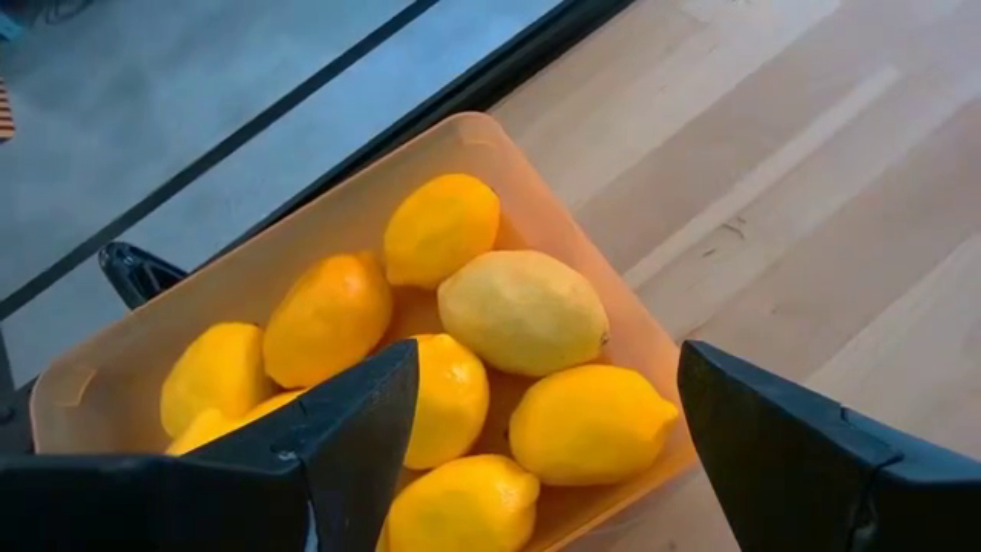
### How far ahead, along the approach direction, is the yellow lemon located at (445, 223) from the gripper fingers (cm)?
Roughly 14.5 centimeters.

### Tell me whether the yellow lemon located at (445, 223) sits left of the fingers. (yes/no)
Yes.

